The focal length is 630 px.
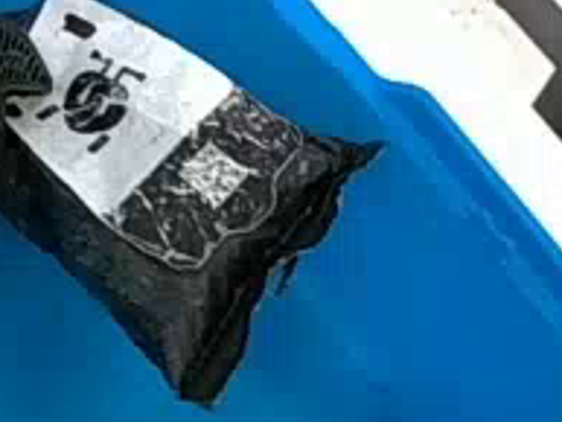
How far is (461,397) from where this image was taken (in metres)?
0.212

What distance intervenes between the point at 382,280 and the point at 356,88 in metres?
0.065

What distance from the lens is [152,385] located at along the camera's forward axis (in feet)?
0.644

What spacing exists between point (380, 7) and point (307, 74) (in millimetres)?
155

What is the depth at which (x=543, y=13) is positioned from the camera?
2.106 metres

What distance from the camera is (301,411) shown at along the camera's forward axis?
0.217 metres

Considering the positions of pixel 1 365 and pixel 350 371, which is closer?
pixel 1 365

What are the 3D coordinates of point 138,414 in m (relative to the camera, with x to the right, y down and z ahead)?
(-0.043, 0.061, 0.192)

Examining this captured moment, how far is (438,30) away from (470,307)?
0.632 ft

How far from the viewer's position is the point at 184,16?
0.195 metres

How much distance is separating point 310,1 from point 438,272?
0.093 metres

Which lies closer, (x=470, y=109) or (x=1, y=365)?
(x=1, y=365)

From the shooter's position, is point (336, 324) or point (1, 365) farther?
point (336, 324)

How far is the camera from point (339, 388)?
8.85 inches

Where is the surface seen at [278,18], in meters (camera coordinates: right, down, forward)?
(-0.001, -0.057, 0.183)

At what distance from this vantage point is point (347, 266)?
215 millimetres

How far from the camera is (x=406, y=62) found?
1.039 ft
